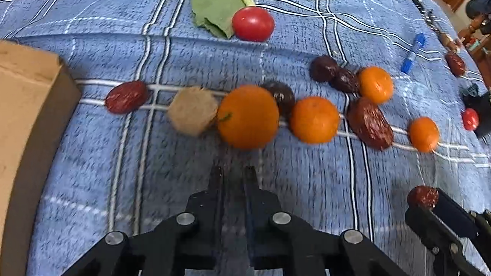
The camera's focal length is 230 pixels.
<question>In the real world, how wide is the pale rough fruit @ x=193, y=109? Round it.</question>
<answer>3 centimetres</answer>
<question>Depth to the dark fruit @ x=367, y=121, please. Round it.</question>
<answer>15 centimetres</answer>
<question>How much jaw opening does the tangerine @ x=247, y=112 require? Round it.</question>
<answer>3 centimetres</answer>
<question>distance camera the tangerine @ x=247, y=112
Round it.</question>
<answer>12 centimetres</answer>
